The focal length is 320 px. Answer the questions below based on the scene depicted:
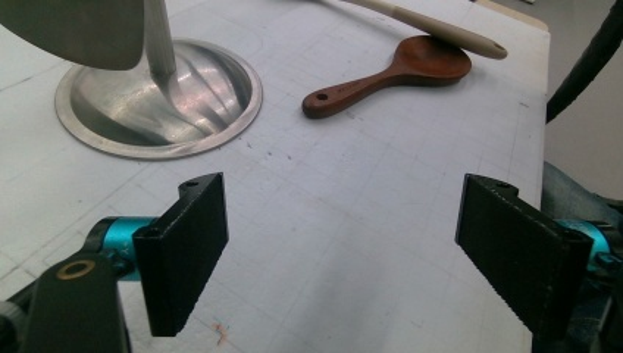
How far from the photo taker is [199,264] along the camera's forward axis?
0.08 metres

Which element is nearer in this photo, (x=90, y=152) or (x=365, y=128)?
(x=90, y=152)

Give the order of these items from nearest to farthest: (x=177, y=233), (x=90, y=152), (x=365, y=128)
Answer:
(x=177, y=233) < (x=90, y=152) < (x=365, y=128)

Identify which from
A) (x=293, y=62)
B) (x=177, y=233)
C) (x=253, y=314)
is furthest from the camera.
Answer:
(x=293, y=62)

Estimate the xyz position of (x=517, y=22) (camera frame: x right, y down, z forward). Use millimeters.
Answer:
(301, -224, 463)

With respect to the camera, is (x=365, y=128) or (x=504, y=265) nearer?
(x=504, y=265)

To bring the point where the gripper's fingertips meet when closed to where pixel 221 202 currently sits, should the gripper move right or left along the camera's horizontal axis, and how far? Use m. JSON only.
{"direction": "left", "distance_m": 0.038}

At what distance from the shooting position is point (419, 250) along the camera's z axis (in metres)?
0.20

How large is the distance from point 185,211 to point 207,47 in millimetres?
257

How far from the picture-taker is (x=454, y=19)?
0.43 meters

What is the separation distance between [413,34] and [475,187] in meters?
0.34

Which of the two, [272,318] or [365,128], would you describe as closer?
[272,318]

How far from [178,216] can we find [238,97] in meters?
0.20

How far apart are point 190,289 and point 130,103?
0.20 meters

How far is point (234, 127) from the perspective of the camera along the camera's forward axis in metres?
0.24

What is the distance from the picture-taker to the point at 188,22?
1.039 ft

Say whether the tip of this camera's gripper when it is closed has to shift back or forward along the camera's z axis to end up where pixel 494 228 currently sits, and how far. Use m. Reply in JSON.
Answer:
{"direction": "back", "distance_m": 0.026}

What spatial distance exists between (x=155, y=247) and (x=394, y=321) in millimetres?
145

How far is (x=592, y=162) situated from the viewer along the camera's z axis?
4.010 feet

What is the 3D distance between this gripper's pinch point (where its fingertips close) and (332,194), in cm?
10.2

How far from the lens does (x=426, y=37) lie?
351 millimetres

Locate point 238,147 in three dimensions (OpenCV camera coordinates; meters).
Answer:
(-0.052, -0.020, 0.227)

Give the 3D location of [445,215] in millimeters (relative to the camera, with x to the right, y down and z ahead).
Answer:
(93, 27, 221)

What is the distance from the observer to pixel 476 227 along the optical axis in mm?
95

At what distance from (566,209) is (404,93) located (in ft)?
0.73

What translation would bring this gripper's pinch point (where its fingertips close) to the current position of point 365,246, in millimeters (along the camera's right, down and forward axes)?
(23, 35, 82)

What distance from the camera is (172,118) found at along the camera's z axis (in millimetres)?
230
